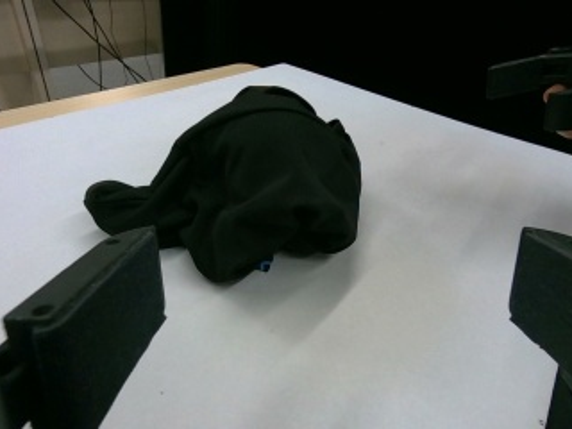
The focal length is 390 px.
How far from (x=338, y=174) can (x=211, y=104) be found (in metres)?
0.321

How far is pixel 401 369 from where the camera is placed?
8.32 inches

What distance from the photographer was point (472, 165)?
1.403 feet

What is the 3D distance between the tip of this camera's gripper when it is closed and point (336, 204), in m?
0.120

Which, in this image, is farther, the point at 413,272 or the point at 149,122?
the point at 149,122

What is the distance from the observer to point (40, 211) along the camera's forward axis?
0.989 ft

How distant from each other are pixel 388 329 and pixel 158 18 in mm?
1828

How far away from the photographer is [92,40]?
1607 millimetres

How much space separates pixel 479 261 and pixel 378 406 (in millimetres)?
156

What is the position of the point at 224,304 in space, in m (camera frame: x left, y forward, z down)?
(0.038, 0.241, 0.056)

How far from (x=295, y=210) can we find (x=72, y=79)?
5.858ft

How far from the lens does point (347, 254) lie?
29.0 centimetres

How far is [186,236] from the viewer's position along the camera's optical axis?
0.264 metres

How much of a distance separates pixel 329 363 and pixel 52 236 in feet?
0.692

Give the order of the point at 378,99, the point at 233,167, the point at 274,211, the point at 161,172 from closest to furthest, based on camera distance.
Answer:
1. the point at 274,211
2. the point at 233,167
3. the point at 161,172
4. the point at 378,99

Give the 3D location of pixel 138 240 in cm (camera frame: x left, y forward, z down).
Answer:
(3.1, 8.4, 0.6)

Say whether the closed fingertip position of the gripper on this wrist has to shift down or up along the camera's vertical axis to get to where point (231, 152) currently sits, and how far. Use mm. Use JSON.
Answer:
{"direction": "up", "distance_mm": 45}

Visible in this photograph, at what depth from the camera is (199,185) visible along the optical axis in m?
0.267

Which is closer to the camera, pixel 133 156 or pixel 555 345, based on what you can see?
pixel 555 345

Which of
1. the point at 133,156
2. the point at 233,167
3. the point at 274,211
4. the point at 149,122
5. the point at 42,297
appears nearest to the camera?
the point at 42,297

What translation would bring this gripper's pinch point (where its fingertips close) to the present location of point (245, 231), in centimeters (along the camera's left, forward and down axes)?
(3.8, 11.0, 0.3)

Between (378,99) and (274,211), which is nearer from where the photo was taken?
(274,211)

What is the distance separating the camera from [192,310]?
236mm

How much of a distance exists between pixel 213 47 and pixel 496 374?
142.2cm

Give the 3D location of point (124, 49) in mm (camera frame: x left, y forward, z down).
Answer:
(692, 1679, -710)

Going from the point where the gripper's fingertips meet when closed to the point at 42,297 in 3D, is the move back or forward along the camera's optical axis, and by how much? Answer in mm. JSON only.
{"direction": "back", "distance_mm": 47}

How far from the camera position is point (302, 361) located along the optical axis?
21.2cm
